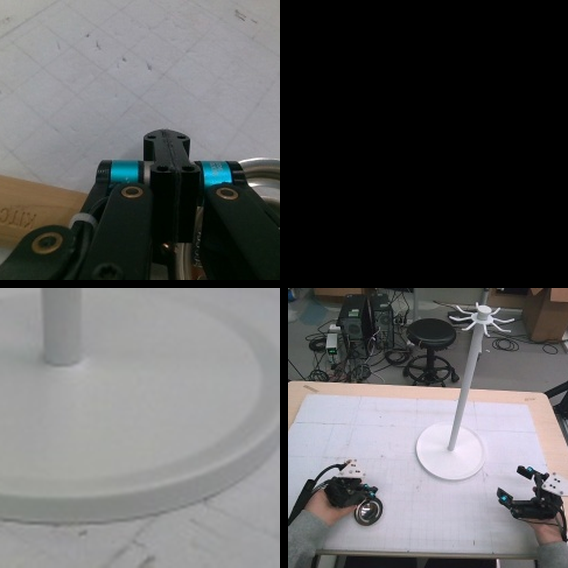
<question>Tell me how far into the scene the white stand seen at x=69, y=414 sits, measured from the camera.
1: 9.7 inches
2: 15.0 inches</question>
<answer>1</answer>
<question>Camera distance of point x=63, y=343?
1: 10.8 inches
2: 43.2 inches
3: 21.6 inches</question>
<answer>1</answer>
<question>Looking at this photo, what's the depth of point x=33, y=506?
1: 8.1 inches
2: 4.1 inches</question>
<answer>1</answer>
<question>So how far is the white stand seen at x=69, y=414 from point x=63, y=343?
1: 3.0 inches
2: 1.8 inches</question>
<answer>2</answer>
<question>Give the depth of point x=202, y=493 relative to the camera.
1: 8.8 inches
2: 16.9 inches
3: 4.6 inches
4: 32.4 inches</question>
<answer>1</answer>
